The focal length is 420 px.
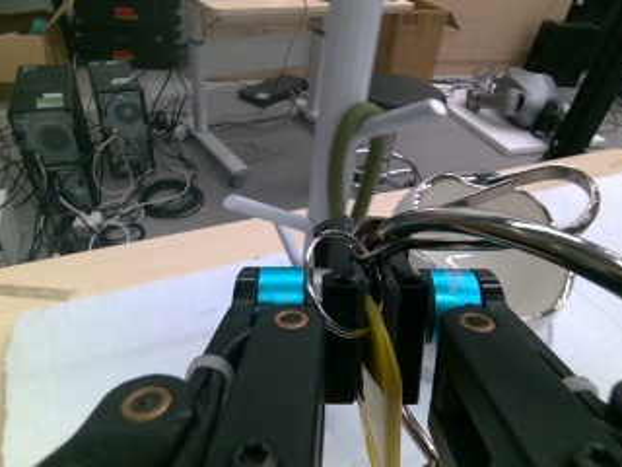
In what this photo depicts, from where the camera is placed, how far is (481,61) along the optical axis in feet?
9.79

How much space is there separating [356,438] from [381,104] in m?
1.15

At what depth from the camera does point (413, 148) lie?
2.07m

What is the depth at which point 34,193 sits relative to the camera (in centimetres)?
133.2

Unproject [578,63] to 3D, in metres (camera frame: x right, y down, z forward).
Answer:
(1.856, -1.181, 2.880)

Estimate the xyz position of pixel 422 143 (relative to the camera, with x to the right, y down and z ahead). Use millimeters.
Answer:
(569, -459, 2137)

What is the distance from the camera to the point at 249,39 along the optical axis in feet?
5.85

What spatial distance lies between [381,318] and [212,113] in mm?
2218

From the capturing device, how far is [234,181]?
1678 millimetres

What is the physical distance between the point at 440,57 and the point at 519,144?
1058 mm

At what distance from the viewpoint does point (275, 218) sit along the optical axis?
0.19 metres

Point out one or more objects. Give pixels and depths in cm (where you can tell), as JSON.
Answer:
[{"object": "key ring", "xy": [339, 283]}, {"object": "big shiny silver clip", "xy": [529, 238]}, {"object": "olive green cord", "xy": [346, 158]}, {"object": "yellow strap", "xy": [381, 376], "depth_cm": 7.8}, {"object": "white stand", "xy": [346, 107], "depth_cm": 16.9}]

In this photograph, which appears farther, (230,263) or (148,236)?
(148,236)

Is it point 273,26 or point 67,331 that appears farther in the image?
point 273,26

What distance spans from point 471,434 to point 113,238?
4.631 ft

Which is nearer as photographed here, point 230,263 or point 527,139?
point 230,263

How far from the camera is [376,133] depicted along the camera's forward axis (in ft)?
0.54

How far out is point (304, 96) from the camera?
229.1 centimetres
